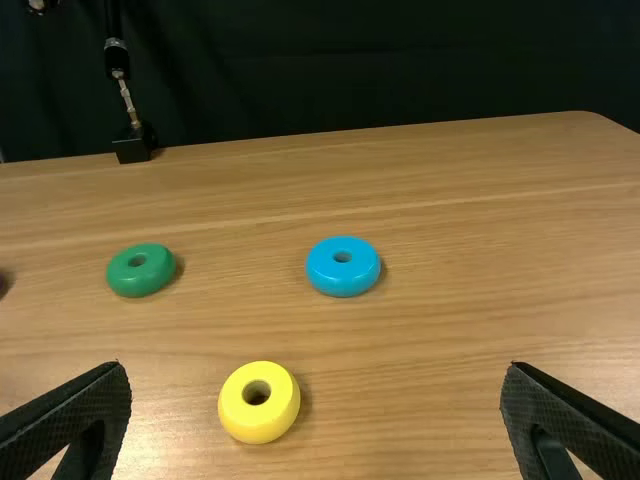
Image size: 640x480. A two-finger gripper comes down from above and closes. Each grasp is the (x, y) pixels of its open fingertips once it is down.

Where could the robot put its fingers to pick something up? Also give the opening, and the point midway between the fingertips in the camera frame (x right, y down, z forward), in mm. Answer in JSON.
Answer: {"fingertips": [[295, 273], [392, 271]], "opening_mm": 83, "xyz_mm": [26, 26, 333]}

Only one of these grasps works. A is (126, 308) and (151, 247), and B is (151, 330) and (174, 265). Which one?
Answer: A

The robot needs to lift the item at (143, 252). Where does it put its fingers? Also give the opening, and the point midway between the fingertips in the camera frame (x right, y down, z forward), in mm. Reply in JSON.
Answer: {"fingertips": [[97, 294], [186, 258]], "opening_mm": 80, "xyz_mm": [-153, 30, 349]}

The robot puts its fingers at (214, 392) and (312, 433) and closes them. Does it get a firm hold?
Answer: Yes

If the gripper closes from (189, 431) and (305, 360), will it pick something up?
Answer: Yes

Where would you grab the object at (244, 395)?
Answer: [[204, 430], [315, 389]]

